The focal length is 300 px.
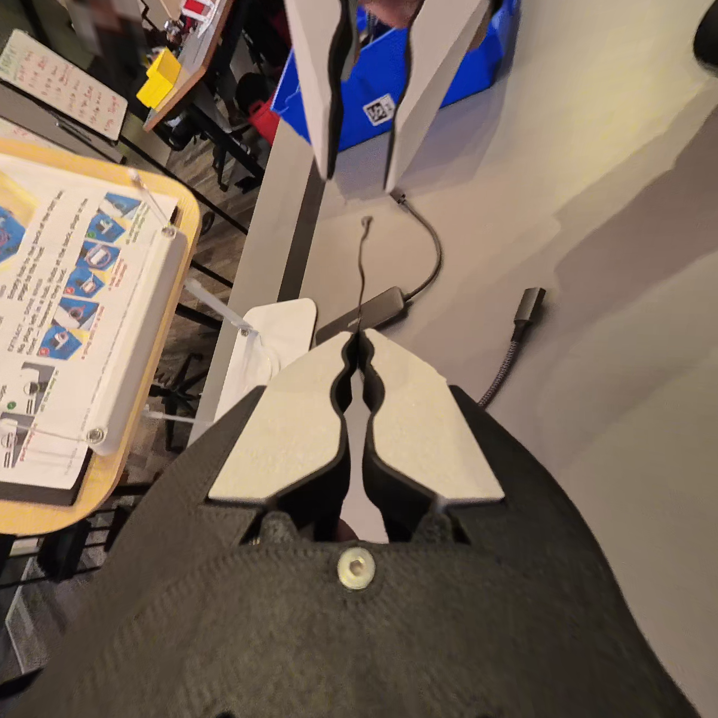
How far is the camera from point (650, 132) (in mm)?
242

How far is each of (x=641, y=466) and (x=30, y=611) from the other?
416.3 cm

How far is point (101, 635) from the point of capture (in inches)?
1.77

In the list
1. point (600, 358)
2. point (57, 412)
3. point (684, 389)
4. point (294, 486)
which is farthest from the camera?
point (57, 412)

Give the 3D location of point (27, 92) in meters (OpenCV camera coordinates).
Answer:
(-1.113, -0.893, 1.012)

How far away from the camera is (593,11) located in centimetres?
30.2

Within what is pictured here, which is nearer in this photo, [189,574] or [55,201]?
[189,574]

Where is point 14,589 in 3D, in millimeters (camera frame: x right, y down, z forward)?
(-3186, 2129, 2782)

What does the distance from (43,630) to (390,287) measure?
12.151 ft

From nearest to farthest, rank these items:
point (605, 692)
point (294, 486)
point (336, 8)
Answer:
point (605, 692) → point (294, 486) → point (336, 8)

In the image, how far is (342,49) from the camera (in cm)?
11.6

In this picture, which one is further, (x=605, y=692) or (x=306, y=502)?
(x=306, y=502)

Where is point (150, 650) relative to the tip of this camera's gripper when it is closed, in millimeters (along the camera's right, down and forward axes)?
(-29, 50, -102)

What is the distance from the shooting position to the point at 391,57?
0.332 metres

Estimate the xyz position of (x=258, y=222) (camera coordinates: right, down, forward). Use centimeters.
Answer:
(-18.8, -25.7, 56.7)

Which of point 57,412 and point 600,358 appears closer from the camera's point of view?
point 600,358

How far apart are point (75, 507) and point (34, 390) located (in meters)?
0.100

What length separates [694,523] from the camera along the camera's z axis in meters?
0.171

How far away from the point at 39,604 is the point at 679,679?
3.959 metres

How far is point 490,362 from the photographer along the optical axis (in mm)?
260

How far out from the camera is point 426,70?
0.108 meters

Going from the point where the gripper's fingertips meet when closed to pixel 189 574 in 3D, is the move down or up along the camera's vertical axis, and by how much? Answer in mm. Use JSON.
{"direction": "down", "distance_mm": 45}

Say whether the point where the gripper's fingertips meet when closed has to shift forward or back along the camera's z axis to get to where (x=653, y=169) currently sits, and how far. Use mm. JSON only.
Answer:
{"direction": "forward", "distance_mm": 91}

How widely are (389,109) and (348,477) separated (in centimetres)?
47.9

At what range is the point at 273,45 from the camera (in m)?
2.402

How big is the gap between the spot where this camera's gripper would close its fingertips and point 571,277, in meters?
0.207

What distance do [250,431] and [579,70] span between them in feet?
1.445
